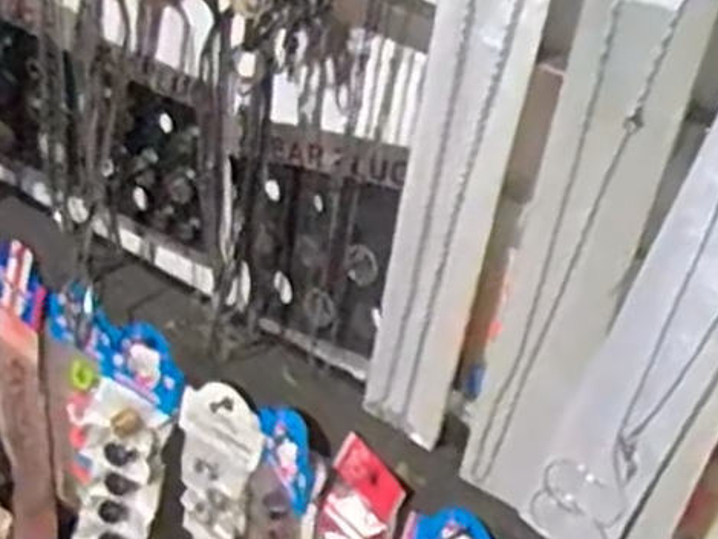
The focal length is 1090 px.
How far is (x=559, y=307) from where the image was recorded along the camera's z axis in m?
0.416

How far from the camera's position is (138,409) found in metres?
0.584

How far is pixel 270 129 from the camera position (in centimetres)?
49.0

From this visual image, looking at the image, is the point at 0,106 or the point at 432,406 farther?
the point at 0,106

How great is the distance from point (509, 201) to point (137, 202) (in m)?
0.254

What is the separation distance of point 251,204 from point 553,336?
0.559ft

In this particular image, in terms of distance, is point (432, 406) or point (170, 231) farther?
point (170, 231)

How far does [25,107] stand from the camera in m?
0.598

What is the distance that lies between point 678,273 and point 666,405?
2.08 inches

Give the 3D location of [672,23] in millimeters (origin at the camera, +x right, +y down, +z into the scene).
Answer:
(98, -77, 342)

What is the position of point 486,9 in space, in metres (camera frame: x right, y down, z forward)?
(0.046, -0.095, 0.395)

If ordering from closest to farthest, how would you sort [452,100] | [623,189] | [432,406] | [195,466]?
1. [623,189]
2. [452,100]
3. [432,406]
4. [195,466]

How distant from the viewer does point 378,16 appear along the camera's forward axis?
428 millimetres

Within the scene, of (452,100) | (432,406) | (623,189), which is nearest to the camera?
(623,189)

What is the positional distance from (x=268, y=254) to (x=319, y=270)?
0.107ft

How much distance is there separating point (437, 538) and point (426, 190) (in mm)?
163

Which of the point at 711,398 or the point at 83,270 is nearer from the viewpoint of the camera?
the point at 711,398

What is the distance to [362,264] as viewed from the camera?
1.664ft

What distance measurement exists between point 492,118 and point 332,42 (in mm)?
95

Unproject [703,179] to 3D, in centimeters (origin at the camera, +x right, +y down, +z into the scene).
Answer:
(11.7, -3.1, 37.3)

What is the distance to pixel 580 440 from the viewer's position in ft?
1.434

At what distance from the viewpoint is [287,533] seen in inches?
21.39

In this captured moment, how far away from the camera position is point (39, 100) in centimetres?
57.6
